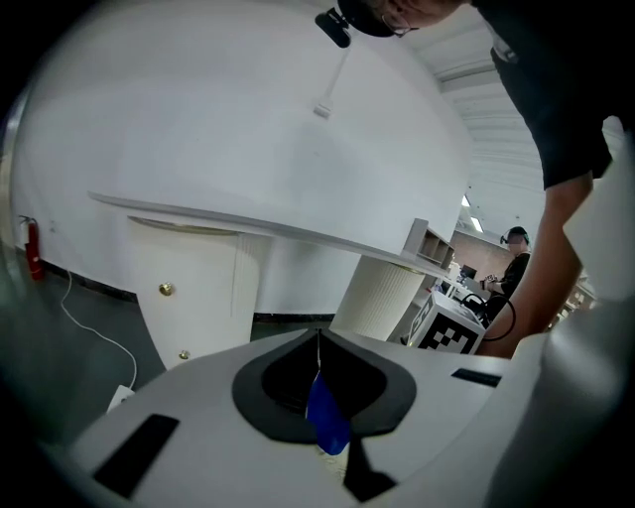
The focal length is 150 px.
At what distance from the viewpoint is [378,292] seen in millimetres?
555

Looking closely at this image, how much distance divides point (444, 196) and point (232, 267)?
181.7 centimetres

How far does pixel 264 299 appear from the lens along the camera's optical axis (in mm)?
899

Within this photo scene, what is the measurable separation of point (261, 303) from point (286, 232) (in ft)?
2.626

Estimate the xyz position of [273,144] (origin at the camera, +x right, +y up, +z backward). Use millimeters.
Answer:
(-204, 523, -592)

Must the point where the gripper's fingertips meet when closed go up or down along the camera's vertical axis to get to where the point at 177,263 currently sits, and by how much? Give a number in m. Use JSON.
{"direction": "up", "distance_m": 0.039}

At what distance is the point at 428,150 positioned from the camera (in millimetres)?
916

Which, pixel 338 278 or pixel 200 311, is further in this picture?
pixel 338 278

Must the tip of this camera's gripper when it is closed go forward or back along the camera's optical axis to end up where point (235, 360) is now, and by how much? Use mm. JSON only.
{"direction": "back", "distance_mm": 48}

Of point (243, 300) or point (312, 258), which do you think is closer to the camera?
point (243, 300)

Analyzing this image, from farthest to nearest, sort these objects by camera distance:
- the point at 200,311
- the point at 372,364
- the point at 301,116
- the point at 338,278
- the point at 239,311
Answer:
the point at 338,278 > the point at 301,116 > the point at 239,311 > the point at 200,311 > the point at 372,364

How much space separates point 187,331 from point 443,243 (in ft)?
6.377

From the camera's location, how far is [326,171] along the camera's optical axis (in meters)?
0.733

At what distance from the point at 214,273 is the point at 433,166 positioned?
1.635 meters

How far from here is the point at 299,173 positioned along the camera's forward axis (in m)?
0.690

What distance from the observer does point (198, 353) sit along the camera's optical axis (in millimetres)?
314

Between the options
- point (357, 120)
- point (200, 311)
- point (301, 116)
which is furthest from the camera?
point (357, 120)

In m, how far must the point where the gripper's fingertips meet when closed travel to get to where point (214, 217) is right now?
0.187

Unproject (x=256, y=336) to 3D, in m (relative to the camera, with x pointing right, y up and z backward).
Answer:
(-0.376, -0.505, -0.830)

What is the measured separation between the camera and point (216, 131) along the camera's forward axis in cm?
47.4

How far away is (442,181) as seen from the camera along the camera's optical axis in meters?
1.098

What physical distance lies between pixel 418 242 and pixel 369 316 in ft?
2.752

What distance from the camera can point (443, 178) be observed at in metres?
1.091

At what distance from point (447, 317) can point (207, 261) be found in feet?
1.216

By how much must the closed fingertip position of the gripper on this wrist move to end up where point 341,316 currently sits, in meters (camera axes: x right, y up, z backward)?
(0.111, -0.236, -0.574)

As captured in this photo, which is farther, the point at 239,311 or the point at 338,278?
the point at 338,278

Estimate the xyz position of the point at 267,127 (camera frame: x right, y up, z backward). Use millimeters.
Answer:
(-229, 595, -550)
